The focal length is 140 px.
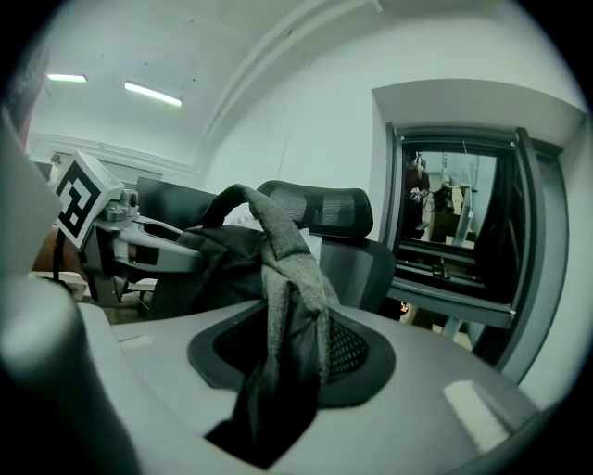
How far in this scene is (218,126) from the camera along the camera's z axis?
2446 millimetres

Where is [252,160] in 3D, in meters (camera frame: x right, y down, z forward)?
(-0.410, -0.706, 1.222)

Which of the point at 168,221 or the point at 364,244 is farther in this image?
the point at 168,221

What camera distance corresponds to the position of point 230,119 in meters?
2.244

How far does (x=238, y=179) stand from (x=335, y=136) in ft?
3.624

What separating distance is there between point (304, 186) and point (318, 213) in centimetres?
12.7

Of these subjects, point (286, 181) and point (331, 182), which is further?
point (286, 181)

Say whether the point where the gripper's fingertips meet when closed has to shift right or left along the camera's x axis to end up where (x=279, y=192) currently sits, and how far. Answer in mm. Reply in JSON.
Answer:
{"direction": "left", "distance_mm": 49}

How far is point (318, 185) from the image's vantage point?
0.647 meters

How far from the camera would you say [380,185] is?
1.940 ft

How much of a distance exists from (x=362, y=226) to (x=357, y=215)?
0.121ft

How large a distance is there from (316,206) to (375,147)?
0.400 meters

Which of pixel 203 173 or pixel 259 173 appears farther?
pixel 203 173

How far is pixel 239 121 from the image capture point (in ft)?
6.380

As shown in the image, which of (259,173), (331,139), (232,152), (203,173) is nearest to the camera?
(331,139)

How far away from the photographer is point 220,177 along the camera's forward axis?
1926 millimetres

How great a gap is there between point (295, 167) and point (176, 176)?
3683mm

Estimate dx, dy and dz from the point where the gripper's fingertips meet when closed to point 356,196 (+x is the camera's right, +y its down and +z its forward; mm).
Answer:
(193, -169, 296)

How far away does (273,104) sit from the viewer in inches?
46.95

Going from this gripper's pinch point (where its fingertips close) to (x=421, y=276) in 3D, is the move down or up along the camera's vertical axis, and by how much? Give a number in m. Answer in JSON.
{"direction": "down", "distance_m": 0.228}

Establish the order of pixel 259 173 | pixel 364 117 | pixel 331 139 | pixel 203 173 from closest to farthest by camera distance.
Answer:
pixel 364 117
pixel 331 139
pixel 259 173
pixel 203 173

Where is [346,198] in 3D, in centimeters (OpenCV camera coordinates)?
(16.0, -11.4, 42.3)

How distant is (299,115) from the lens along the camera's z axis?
0.838 metres

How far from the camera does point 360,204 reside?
385 millimetres

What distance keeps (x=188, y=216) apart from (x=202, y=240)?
1.129m

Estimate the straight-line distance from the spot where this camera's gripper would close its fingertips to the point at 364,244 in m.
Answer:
0.344

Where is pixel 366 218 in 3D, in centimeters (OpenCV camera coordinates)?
(19.9, -4.4, 36.9)
